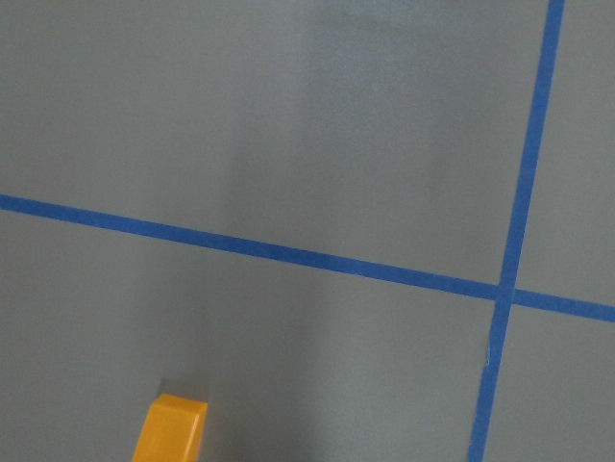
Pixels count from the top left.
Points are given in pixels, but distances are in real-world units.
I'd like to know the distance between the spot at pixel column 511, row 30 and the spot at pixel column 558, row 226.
12.8 cm

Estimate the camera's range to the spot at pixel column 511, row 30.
Approximately 28.2 cm.

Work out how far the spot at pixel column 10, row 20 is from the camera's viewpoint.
It's about 29.6 cm away.

